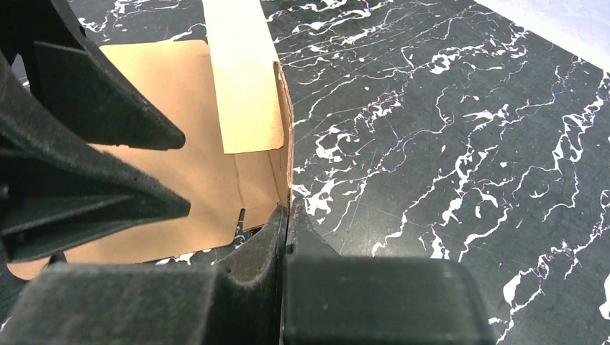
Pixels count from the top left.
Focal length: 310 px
Query: If we only count the gripper's forward direction, how far is the cardboard at (227,172) from the fingertips?
Result: 9.0 cm
Query: Is the cardboard at (227,172) to the gripper's left or to its right?
Result: left
